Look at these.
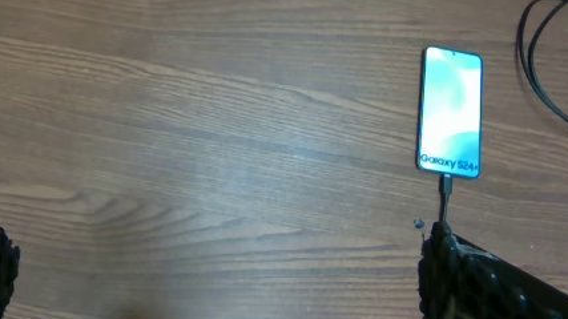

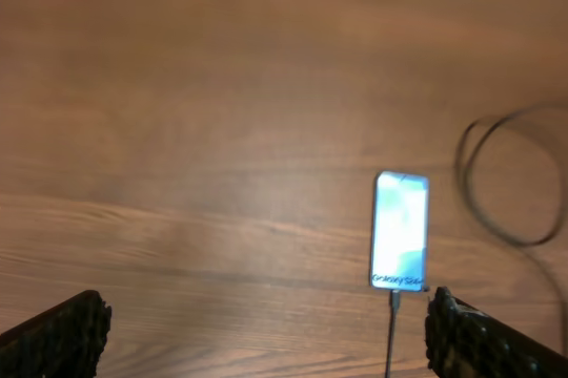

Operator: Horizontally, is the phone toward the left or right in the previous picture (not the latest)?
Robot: Right.
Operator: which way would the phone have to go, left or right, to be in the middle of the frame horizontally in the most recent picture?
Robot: Left.
